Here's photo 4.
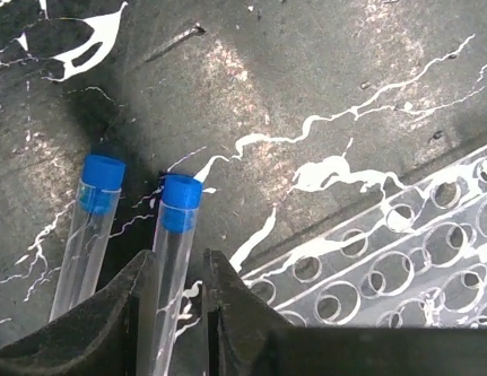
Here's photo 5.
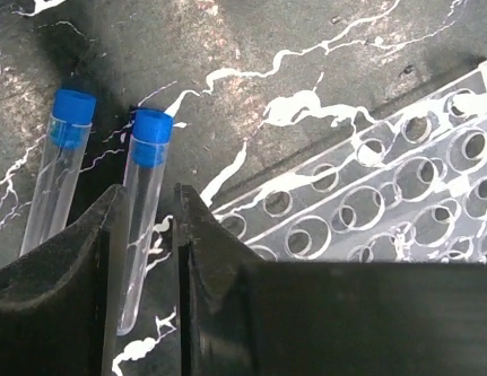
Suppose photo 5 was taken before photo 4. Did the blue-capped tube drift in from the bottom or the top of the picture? The top
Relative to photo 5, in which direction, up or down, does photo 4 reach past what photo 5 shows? Up
